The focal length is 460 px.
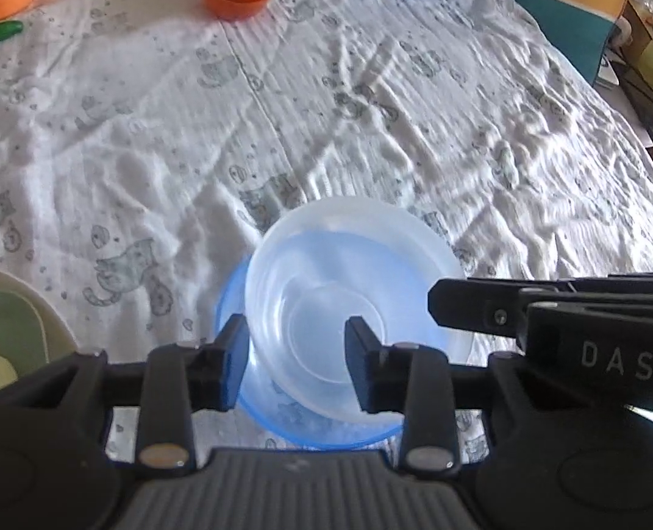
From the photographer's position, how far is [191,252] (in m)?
0.252

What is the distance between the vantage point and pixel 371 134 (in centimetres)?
32.8

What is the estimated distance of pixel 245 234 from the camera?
0.260m

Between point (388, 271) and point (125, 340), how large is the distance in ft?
0.460

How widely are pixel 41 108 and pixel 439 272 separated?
0.301m

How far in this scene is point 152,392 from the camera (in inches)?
3.15

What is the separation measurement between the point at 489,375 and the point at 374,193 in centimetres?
21.7

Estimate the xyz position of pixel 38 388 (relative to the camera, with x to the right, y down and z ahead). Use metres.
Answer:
(-0.057, 0.027, 0.076)

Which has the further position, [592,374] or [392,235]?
[392,235]

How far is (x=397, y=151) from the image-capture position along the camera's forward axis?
32.1 cm

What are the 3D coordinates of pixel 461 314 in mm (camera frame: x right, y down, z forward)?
(53, 20, 173)

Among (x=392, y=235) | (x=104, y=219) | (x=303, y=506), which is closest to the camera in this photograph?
(x=303, y=506)

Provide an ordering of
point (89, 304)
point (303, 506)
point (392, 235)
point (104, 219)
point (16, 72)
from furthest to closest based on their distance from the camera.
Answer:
point (16, 72)
point (104, 219)
point (89, 304)
point (392, 235)
point (303, 506)

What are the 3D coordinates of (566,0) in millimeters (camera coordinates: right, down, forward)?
(365, -375, 515)

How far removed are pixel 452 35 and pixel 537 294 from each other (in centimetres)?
38.7

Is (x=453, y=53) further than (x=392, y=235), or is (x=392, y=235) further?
(x=453, y=53)

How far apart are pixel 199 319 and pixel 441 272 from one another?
12.8 centimetres

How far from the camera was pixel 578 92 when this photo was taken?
0.431m

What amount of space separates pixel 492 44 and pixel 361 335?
433 mm

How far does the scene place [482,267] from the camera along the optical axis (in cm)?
28.8

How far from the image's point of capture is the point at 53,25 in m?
0.322

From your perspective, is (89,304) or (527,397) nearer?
(527,397)

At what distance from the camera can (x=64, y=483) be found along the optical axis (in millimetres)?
51
